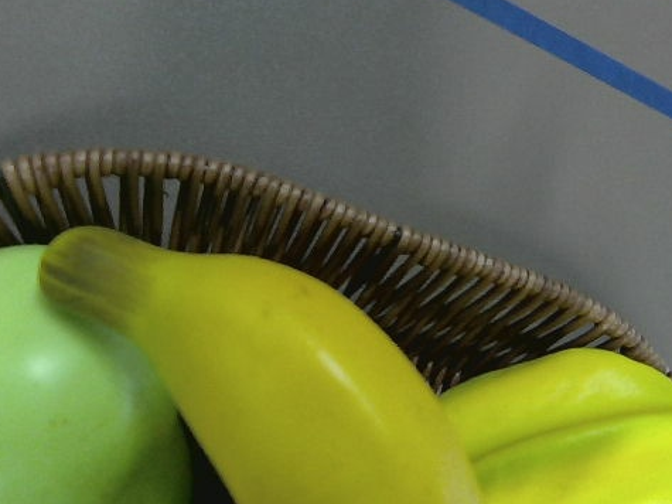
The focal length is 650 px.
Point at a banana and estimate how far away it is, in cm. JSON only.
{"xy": [334, 448], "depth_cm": 9.8}
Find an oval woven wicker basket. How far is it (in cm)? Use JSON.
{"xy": [468, 313], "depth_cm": 20.7}
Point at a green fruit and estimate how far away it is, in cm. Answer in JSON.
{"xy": [33, 446], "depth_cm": 12.9}
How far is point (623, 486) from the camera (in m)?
0.171
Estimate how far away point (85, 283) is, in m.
0.132
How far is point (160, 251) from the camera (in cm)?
12.6
